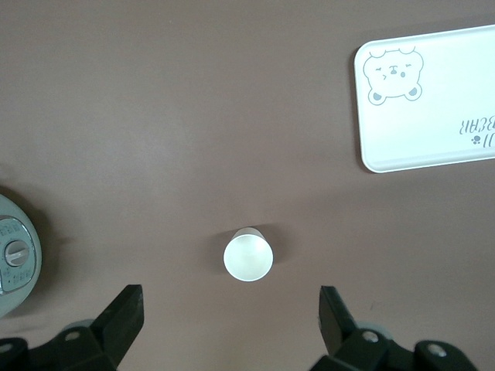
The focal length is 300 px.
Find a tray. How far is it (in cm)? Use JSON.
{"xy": [425, 86], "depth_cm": 51.2}
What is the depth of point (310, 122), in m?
0.52
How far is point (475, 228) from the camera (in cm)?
55.0
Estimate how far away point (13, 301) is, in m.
0.49
